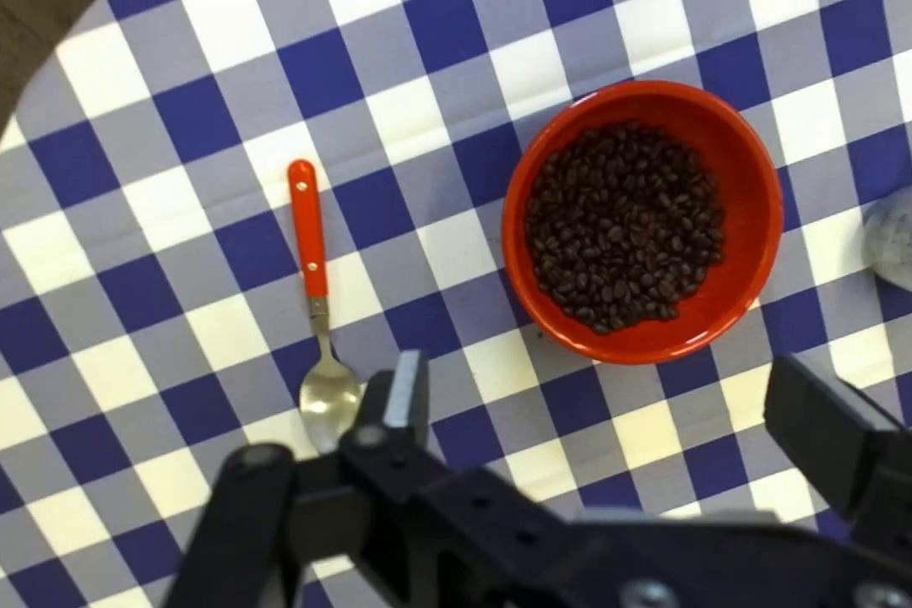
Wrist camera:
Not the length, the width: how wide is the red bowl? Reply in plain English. The real width of the red bowl is roughly 163 millimeters.
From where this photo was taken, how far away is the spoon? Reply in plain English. The z-distance from the camera to the spoon is 404 millimeters.
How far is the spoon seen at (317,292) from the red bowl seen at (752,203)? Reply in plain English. Taking depth into account, the spoon and the red bowl are 275 millimeters apart.
